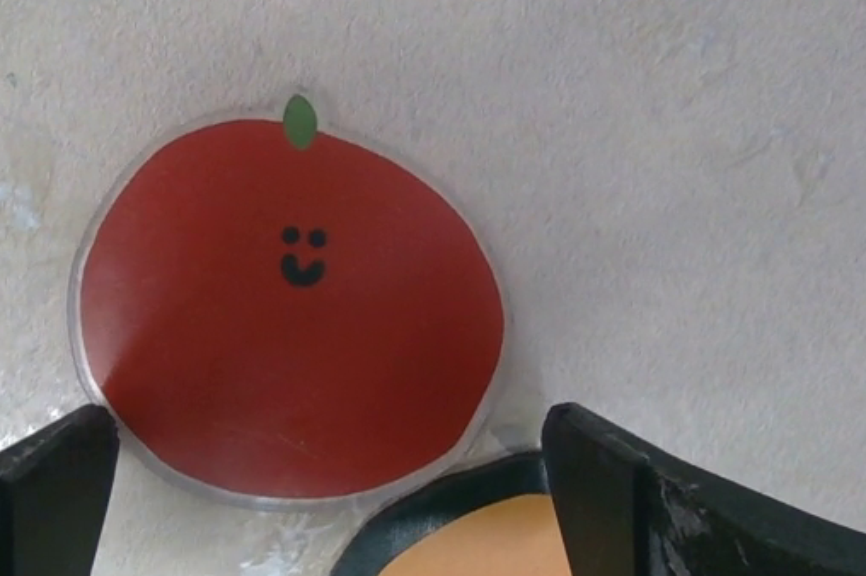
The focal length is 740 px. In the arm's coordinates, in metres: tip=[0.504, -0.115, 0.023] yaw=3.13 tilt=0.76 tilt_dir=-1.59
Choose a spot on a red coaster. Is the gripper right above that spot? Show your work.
Red coaster: pixel (290, 338)
Spot straight below the gripper: (329, 416)
Error right in the picture ≈ -0.007 m
Error up in the picture ≈ 0.016 m
Picture right, in the arm's axes = (cos(yaw), sin(yaw)) = (cos(3.13), sin(3.13)) = (-1.000, 0.012)
Picture up, in the arm's axes = (-sin(yaw), cos(yaw)) = (-0.012, -1.000)
Move = error right * picture right + error up * picture up = -0.007 * (-1.000, 0.012) + 0.016 * (-0.012, -1.000) = (0.007, -0.016) m
New position = tip + move = (0.504, -0.115) + (0.007, -0.016) = (0.511, -0.131) m
Distance to move = sqrt(0.007^2 + (-0.016)^2) = 0.017 m
Lined up (within 0.02 m)? 0.017 < 0.02, so yes
